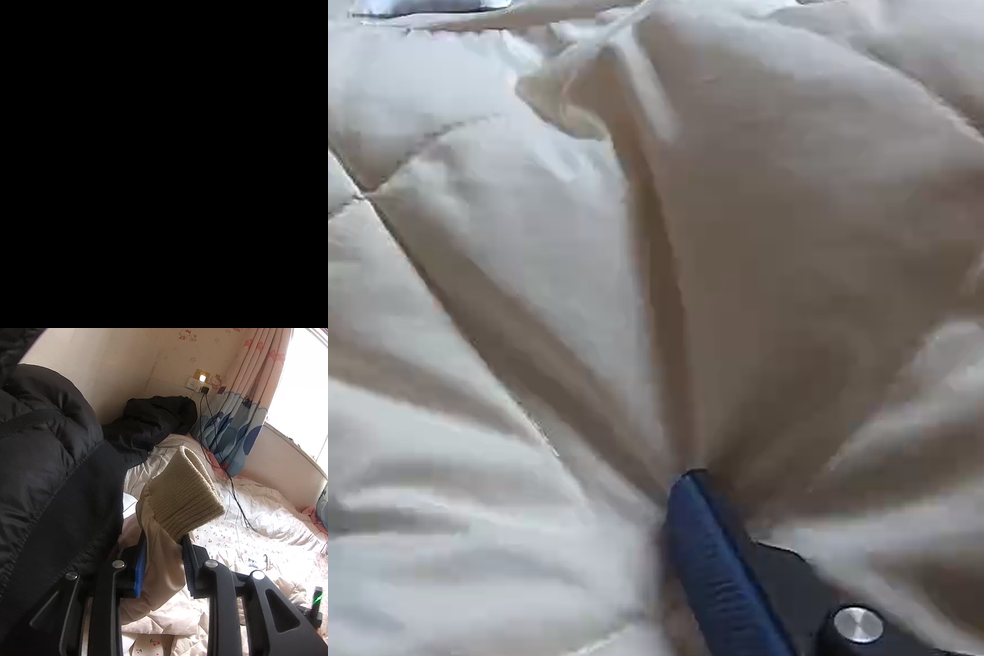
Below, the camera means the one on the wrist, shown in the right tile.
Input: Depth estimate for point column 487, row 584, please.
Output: 9.1cm, roughly.
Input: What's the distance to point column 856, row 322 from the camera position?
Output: Roughly 10.2cm.
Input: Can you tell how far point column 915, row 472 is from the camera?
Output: Approximately 9.4cm.
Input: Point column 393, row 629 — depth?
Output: It's about 8.5cm away.
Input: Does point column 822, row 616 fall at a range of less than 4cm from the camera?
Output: no
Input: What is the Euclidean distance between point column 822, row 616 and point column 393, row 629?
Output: 5.7cm
